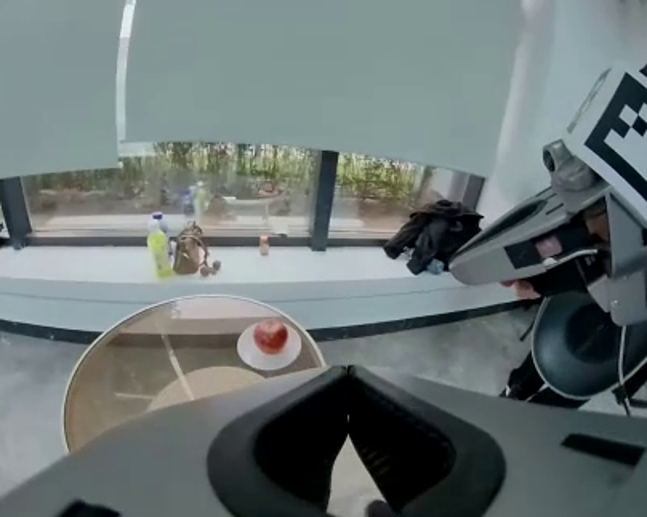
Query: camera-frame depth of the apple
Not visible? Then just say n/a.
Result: 22.7 inches
